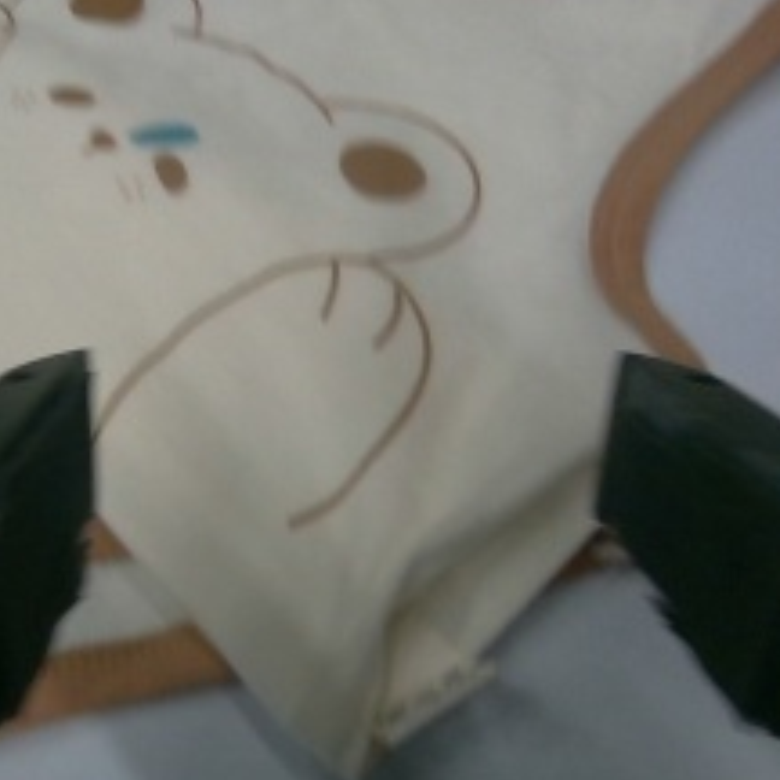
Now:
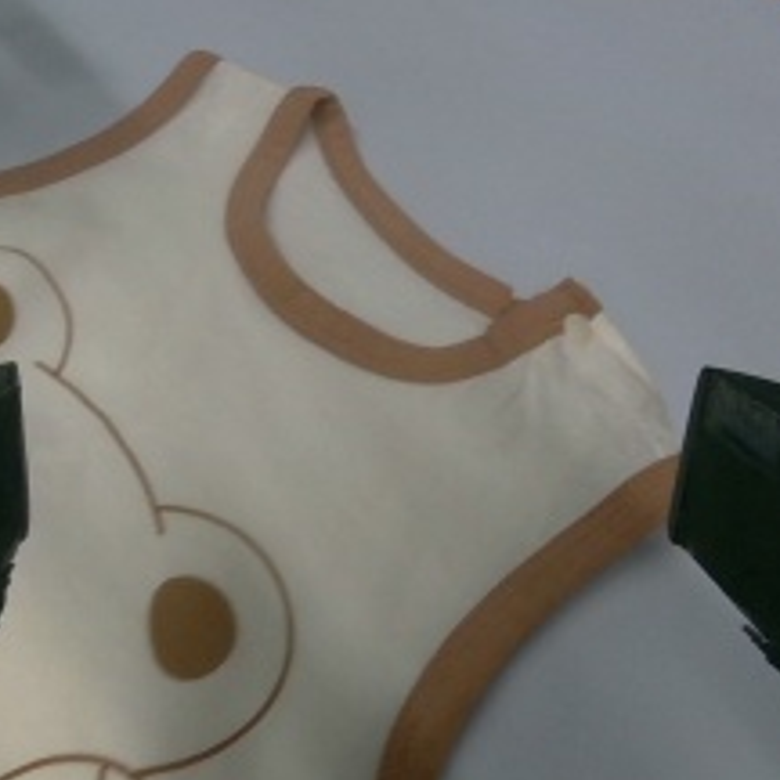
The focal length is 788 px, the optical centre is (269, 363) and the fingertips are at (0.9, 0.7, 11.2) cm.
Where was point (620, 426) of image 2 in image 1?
out of view
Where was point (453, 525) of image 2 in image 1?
[606, 72]
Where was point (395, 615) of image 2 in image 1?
[569, 142]
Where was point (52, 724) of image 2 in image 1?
[274, 243]
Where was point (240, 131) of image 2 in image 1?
out of view
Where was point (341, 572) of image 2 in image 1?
[507, 123]
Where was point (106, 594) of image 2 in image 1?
[293, 163]
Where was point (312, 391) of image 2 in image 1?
[442, 10]
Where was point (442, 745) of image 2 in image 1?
[642, 219]
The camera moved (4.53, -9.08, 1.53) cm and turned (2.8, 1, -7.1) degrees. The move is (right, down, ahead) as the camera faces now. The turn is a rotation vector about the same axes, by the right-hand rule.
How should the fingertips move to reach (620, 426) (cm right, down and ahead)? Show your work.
Match in image 1: out of view, so can't triangulate
Depth ≈ 20.0 cm
Right of the camera = (x - centre x) × depth / focal length = (620 - 269) × 20.0 / 788 = 8.9 cm
Down from the camera = (y - centre y) × depth / focal length = (426 - 363) × 20.0 / 788 = 1.6 cm
Offset = (right, down, depth) - fingertips = (8.9, 1.6, 20.0) - (0.9, 0.7, 11.2) = (8.0, 0.9, 8.8) cm
Between the fingers? no
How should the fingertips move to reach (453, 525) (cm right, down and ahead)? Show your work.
Match in image 1: (606, 72)
Lens distortion: small
With the camera's turn undone = (606, 72) rotated by (-2.8, -1, 7.1) degrees = (615, 159)
Disparity in y = 159 - 525 = -366 px
Pixels from centre = 159 - 363 = -204 px
Depth = (focal length × move down - pixels from centre × move ahead) / disparity = (788 × (-9.08) - (-204) × 1.53) / (-366) = (-7155.04 - (-312.12)) / (-366) = -6842.92 / (-366) = 18.7 cm
Right of the camera = (x - centre x) × depth / focal length = (453 - 269) × 18.7 / 788 = 4.4 cm
Down from the camera = (y - centre y) × depth / focal length = (525 - 363) × 18.7 / 788 = 3.8 cm
Offset = (right, down, depth) - fingertips = (4.4, 3.8, 18.7) - (0.9, 0.7, 11.2) = (3.5, 3.1, 7.5) cm
Between the fingers? no
